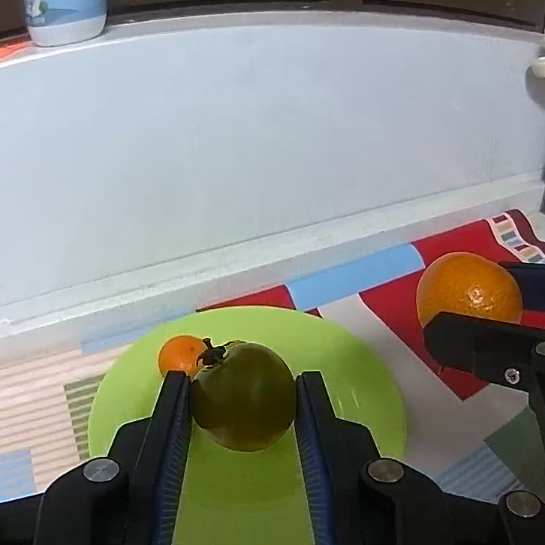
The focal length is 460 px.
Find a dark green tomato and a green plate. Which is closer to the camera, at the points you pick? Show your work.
Dark green tomato: at (242, 396), depth ≈ 10.4 cm
Green plate: at (368, 404), depth ≈ 30.7 cm
Depths: 10.4 < 30.7
Closer to the camera: dark green tomato
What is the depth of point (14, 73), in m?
0.255
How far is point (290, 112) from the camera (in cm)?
35.6
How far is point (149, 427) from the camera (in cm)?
9.1
